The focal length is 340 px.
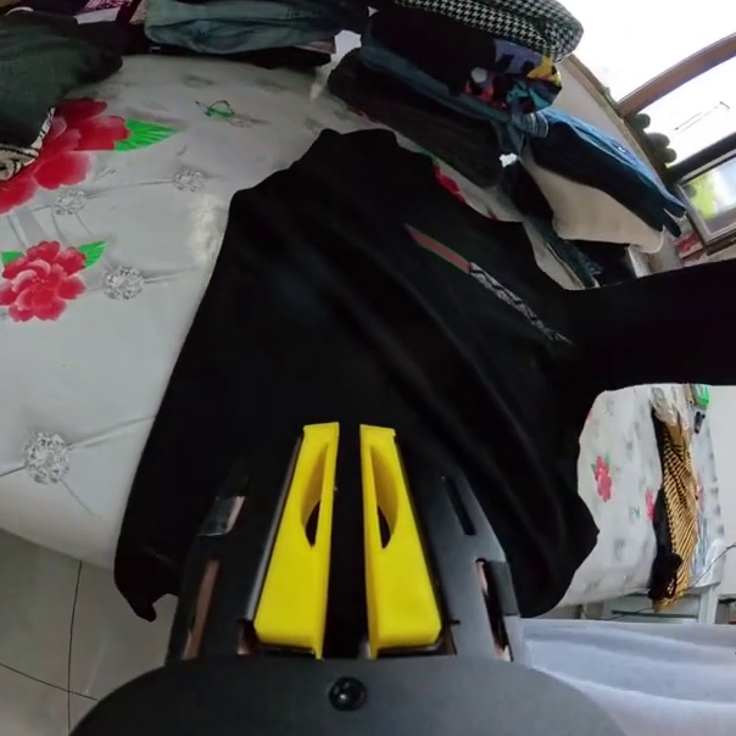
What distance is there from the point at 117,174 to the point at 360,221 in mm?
283

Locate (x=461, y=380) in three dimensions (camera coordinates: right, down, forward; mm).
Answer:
(104, 12, 377)

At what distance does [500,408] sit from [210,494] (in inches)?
12.63

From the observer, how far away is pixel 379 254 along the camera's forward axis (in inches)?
15.18

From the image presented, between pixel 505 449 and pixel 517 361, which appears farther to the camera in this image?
pixel 517 361

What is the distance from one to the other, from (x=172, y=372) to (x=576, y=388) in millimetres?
573

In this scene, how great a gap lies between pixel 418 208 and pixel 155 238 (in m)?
0.371

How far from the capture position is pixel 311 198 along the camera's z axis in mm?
368

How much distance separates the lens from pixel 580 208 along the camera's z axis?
0.648m

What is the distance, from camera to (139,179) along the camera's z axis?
0.299 meters

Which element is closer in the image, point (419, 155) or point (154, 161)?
point (154, 161)

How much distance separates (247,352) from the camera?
0.287 meters

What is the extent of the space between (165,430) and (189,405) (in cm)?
2.8

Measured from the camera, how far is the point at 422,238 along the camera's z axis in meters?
0.477

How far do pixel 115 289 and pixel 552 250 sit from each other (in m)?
0.886

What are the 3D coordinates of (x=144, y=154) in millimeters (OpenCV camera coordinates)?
(-252, -262, 312)

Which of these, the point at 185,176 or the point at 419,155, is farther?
the point at 419,155

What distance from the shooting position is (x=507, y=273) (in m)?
0.566

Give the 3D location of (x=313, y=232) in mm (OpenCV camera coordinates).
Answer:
(-57, -148, 358)

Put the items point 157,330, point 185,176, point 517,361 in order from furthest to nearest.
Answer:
point 517,361 → point 185,176 → point 157,330

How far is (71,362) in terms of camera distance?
0.684 feet

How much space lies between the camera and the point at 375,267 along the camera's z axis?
373 millimetres

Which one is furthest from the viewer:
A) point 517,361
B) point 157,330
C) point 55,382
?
point 517,361
